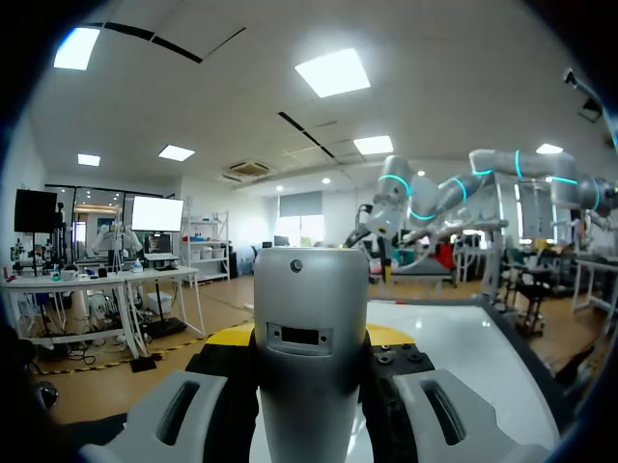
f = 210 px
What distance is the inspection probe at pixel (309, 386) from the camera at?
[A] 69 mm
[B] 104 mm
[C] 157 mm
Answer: A
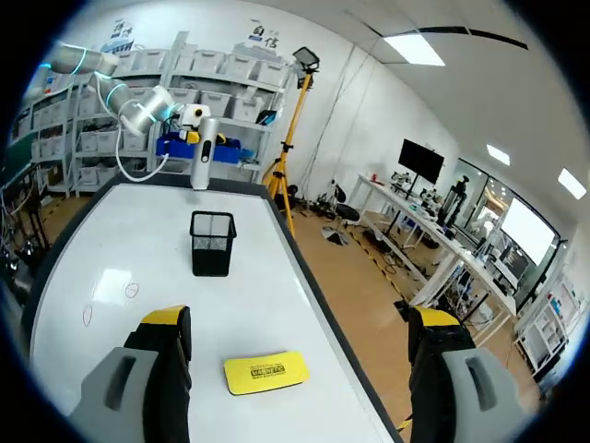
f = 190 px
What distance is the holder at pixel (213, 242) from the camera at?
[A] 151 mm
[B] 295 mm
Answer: B
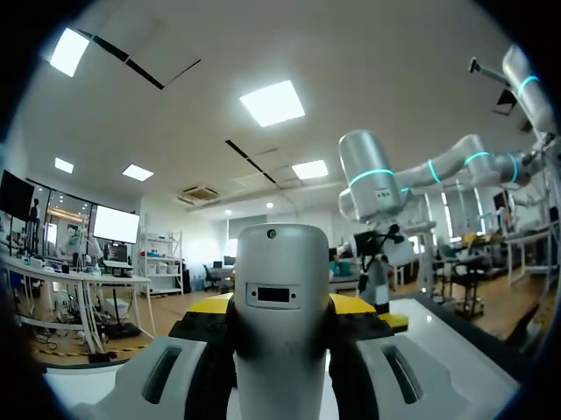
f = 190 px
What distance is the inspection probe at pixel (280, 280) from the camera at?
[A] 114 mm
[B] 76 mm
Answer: B
